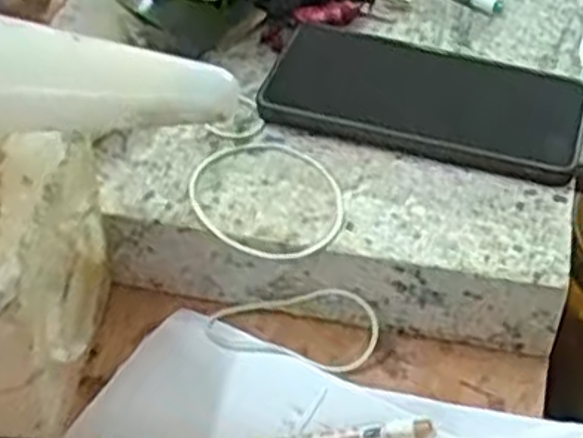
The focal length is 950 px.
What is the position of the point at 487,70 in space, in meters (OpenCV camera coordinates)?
(0.105, -0.080, 0.501)

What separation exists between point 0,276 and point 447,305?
0.197 m

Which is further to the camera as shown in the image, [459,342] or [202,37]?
[202,37]

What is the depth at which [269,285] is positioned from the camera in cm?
45.5

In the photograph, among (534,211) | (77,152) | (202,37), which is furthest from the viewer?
(202,37)

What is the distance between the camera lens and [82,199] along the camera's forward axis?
399 mm

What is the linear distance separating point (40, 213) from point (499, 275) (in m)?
0.193

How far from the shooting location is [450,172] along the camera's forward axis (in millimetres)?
458

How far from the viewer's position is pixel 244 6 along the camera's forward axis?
0.546 meters

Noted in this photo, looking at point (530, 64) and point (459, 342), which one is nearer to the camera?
point (459, 342)

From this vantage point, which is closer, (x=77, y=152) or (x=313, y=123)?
(x=77, y=152)

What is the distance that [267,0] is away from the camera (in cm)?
54.4

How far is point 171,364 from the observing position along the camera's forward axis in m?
0.450

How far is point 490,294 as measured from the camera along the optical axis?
41.9 centimetres

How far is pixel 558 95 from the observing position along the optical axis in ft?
1.581

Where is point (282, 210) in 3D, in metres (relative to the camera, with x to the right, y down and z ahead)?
(-0.004, -0.004, 0.444)

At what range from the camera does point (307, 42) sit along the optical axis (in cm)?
51.4

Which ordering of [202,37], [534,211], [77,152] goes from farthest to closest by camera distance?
[202,37] → [534,211] → [77,152]

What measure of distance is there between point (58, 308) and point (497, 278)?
0.605 ft

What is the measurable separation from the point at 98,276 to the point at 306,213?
0.097m

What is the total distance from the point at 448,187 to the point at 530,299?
2.74 inches

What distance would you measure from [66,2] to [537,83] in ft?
0.911

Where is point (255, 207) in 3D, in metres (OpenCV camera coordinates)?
(-0.016, -0.005, 0.446)
